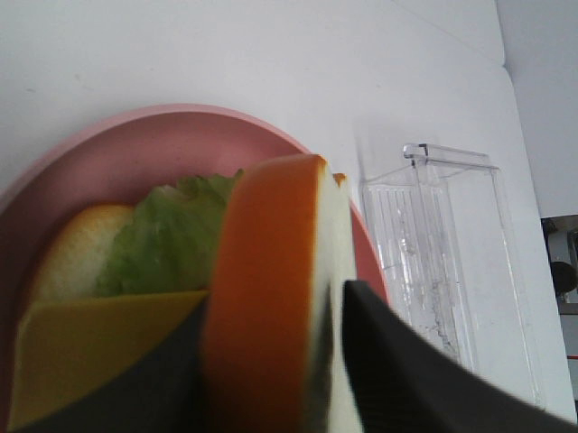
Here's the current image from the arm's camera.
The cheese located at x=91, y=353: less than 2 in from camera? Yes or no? No
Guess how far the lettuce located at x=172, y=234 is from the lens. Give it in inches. 6.0
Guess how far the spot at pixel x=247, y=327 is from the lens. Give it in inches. 3.2
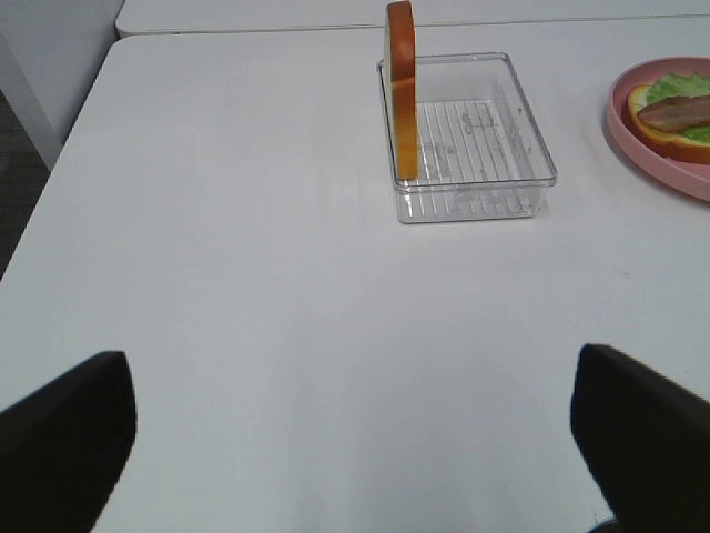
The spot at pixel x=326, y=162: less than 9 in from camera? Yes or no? No
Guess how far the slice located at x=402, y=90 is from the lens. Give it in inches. 17.5
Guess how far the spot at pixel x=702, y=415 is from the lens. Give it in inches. 3.4
